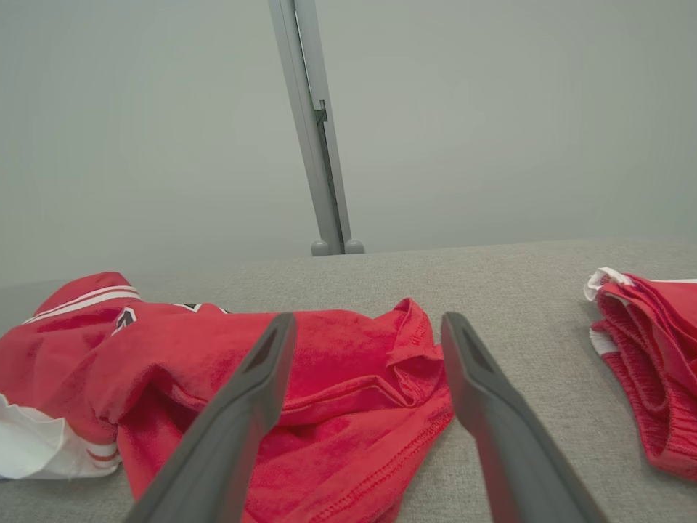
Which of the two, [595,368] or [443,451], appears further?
[595,368]

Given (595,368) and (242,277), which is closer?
(595,368)

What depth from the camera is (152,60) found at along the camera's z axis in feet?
2.134

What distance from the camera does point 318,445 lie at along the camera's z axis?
16.6 cm

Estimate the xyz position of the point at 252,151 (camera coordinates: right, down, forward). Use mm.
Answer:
(-182, -207, 706)

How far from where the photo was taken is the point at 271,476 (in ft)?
0.526

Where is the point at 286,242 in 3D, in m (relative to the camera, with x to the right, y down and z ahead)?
(-0.136, -0.041, 0.795)

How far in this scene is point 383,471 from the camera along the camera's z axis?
6.04 inches

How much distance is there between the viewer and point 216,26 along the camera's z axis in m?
0.612

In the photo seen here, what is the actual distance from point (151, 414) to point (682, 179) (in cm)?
82.4

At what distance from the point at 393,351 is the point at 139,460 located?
0.142 m

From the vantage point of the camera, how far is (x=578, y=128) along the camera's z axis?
0.588 meters

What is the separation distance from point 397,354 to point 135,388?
136 millimetres

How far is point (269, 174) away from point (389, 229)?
0.853ft

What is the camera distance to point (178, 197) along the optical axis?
0.773 metres

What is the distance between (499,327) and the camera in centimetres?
26.5

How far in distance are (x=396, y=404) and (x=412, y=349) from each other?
33 mm

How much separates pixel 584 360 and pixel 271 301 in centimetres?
26.0

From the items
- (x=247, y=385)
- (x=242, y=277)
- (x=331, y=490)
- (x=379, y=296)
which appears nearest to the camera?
(x=247, y=385)

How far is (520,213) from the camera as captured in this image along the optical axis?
0.674 meters

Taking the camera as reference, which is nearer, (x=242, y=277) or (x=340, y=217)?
(x=242, y=277)

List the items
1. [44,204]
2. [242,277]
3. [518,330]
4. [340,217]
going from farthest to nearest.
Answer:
1. [44,204]
2. [340,217]
3. [242,277]
4. [518,330]

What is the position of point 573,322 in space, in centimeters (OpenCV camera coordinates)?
(16.8, 4.5, 25.9)
